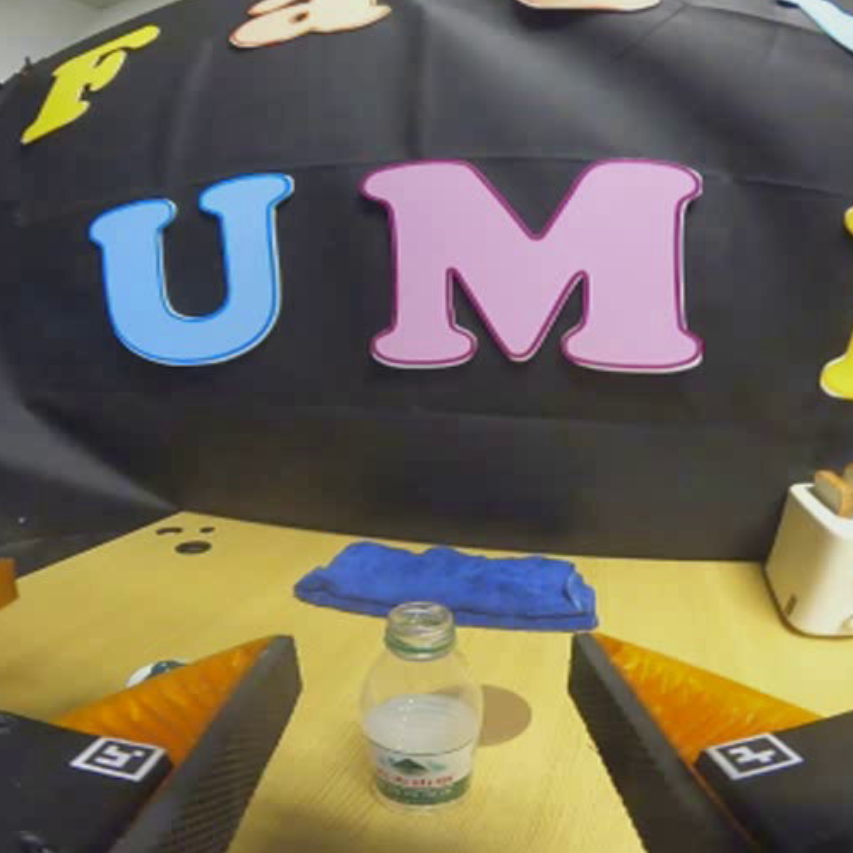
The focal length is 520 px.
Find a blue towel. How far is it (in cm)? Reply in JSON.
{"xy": [519, 593], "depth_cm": 61.2}
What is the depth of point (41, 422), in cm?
63.9
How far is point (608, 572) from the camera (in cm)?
68.8
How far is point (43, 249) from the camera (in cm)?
52.2
